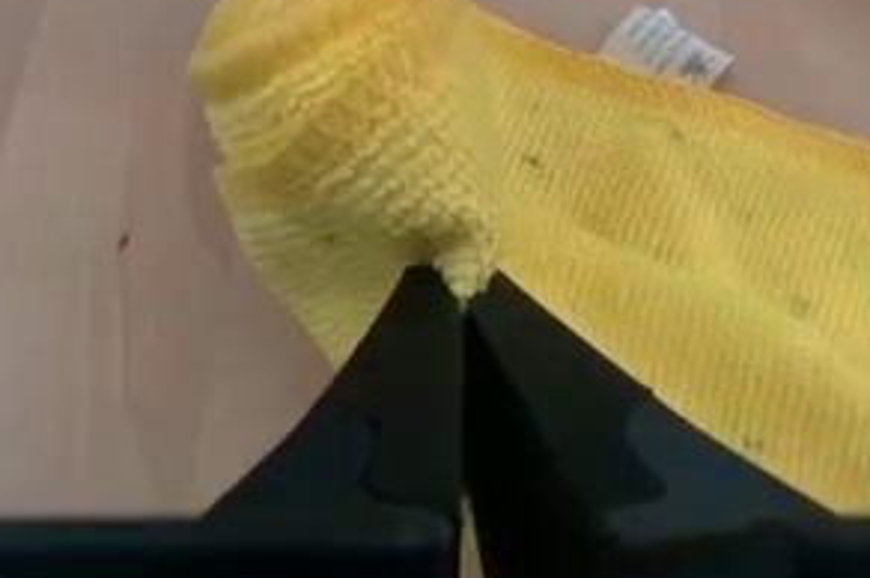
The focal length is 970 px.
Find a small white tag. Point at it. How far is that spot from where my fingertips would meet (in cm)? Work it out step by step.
Where the fingertips would meet: at (481, 325), depth: about 10.9 cm
Small white tag: at (651, 43), depth: about 19.8 cm
Ahead = object depth - fingertip depth = 19.8 - 10.9 = 8.9 cm
Right of the fingertips: about 4.3 cm
Down from the fingertips: about -4.2 cm
Straight-line distance = sqrt(ahead^2 + right^2 + down^2) = sqrt(8.9^2 + 4.3^2 + (-4.2)^2) = 10.7 cm
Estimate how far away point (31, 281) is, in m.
0.176
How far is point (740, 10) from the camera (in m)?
0.203
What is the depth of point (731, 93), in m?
0.194
